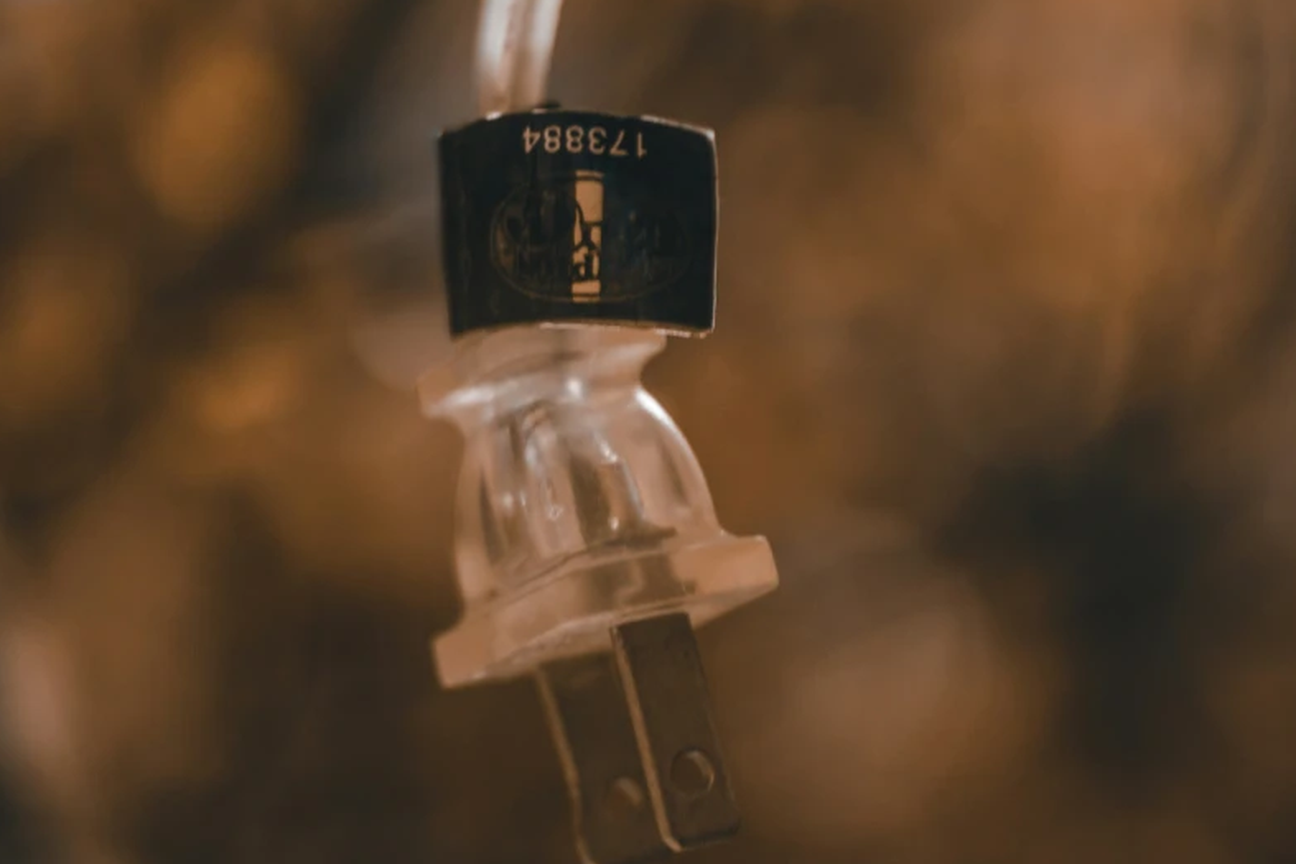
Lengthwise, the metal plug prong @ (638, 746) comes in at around 1.7 cm.
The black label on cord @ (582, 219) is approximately 1.9 cm in width.
